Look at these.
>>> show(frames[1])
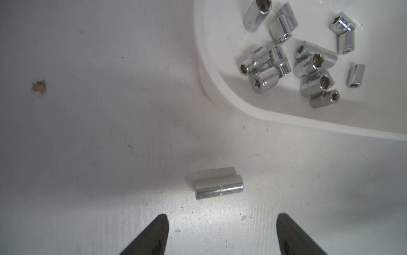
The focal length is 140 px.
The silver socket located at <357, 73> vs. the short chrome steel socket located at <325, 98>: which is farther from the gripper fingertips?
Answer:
silver socket
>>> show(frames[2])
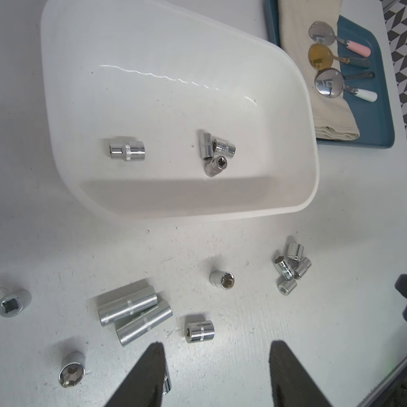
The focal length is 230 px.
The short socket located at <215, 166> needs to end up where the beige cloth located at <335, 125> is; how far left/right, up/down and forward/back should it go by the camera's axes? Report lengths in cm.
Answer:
18.8 to the right; 7.7 up; 9.4 forward
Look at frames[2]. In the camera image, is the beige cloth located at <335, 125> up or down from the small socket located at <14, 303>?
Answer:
up
